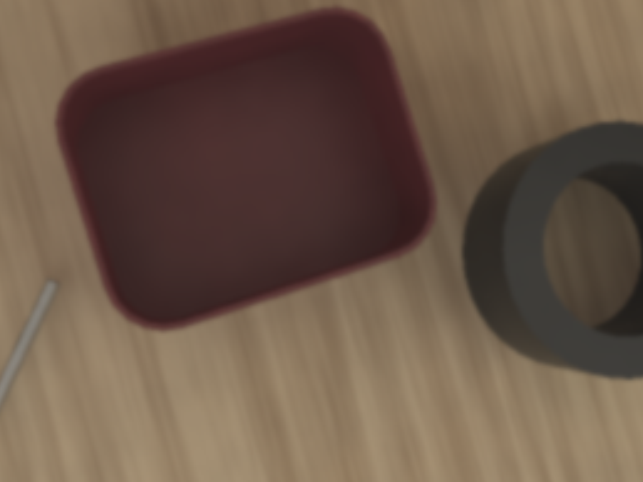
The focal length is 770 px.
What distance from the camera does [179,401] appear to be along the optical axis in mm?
346

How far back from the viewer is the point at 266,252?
1.163ft

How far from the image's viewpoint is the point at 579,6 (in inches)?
15.53

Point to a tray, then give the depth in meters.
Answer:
(244, 167), 0.355 meters

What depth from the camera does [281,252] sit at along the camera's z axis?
35.6cm
